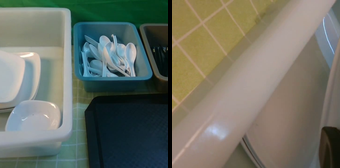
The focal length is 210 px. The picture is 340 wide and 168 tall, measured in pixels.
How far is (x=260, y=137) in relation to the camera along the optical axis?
0.237m

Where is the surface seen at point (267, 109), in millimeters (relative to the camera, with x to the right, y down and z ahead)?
(13, 30, 251)

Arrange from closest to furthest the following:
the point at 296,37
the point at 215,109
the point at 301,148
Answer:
1. the point at 215,109
2. the point at 296,37
3. the point at 301,148

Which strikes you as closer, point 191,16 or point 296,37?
point 296,37

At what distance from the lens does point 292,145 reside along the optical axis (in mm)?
277

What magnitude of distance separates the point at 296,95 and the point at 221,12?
14.5 cm

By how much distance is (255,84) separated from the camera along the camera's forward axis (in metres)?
0.102

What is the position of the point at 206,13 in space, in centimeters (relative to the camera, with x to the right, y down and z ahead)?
(-5.5, -7.9, 24.0)

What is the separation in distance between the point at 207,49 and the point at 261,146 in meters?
0.125

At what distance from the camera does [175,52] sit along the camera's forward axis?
0.214 metres

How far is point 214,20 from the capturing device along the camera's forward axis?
24.6 centimetres

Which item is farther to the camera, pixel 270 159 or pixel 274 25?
pixel 270 159

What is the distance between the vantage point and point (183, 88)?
216 mm

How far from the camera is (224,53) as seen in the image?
9.89 inches

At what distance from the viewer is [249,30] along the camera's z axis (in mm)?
281

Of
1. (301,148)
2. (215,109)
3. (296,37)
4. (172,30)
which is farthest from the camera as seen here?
(301,148)

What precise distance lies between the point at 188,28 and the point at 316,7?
14.3 centimetres

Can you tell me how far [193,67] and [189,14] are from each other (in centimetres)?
5.6

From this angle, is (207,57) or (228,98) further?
(207,57)

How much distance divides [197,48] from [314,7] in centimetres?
14.0

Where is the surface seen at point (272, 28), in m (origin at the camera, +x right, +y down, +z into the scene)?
(0.009, -0.029, 0.112)

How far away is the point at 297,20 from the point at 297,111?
18.6 centimetres

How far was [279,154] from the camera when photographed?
10.21 inches
